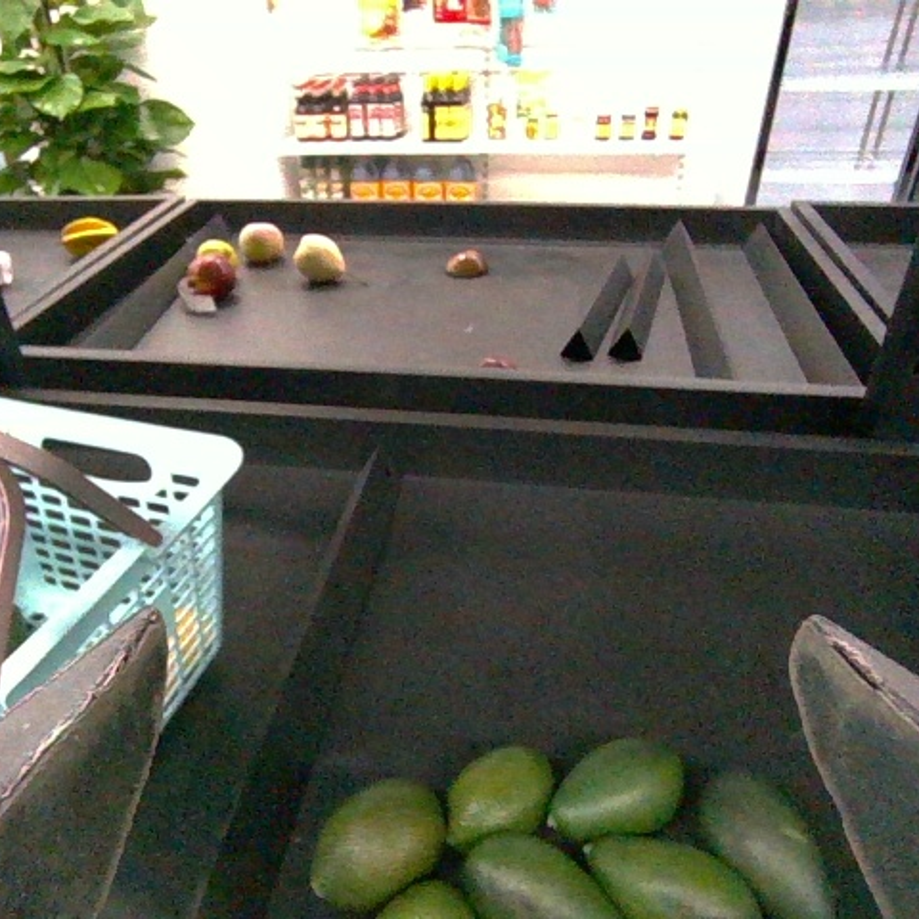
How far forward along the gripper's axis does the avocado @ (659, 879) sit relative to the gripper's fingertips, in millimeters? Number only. 177
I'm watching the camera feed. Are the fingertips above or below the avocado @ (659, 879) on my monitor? above
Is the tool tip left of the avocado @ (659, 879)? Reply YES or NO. YES
